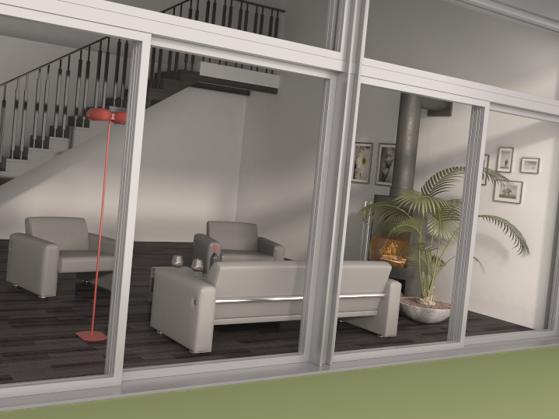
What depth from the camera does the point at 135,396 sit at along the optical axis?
423 cm

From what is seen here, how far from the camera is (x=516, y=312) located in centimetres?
762

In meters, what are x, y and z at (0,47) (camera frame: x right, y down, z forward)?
(-4.09, -2.37, 10.00)

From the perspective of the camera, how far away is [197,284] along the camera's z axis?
5214 mm

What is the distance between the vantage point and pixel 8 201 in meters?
10.3

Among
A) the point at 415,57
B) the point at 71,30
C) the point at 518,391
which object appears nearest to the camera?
the point at 518,391

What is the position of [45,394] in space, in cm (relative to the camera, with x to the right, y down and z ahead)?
(-138, 109, 406)

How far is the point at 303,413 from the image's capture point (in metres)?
4.23

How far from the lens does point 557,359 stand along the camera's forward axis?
619cm

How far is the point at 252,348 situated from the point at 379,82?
2336 millimetres

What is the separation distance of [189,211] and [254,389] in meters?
7.67

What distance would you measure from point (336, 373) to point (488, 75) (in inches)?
178

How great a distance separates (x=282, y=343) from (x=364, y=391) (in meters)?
1.19

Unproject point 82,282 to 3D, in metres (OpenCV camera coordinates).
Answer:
(-2.17, 0.80, 7.60)

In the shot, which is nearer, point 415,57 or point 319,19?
point 415,57

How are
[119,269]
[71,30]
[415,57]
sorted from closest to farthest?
[119,269], [415,57], [71,30]

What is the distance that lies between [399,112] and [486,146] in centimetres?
110

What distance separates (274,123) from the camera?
11.7m

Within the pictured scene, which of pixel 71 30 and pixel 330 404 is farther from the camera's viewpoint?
pixel 71 30

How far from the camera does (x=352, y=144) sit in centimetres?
514

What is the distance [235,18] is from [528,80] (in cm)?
673

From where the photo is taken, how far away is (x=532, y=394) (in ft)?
16.6

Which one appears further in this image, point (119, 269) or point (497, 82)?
point (497, 82)
